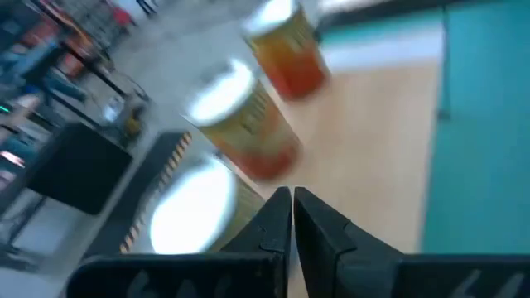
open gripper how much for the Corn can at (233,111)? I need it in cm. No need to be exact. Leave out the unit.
6
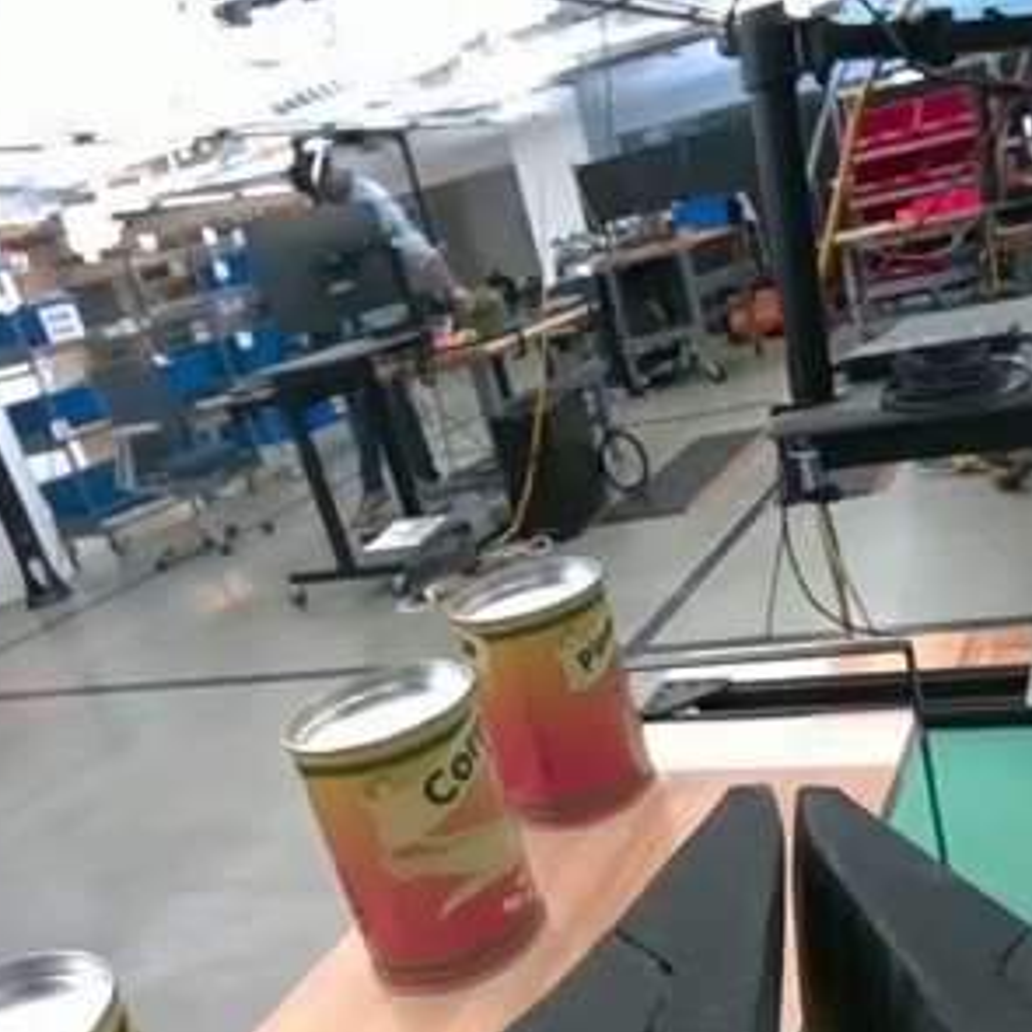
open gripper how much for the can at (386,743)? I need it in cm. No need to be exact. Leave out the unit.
6
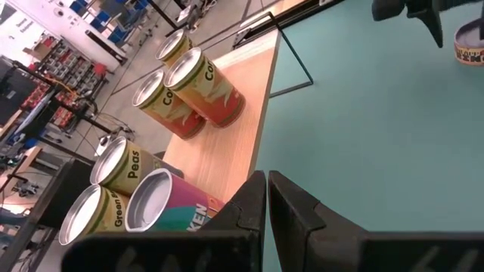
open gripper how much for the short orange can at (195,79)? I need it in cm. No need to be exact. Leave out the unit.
6
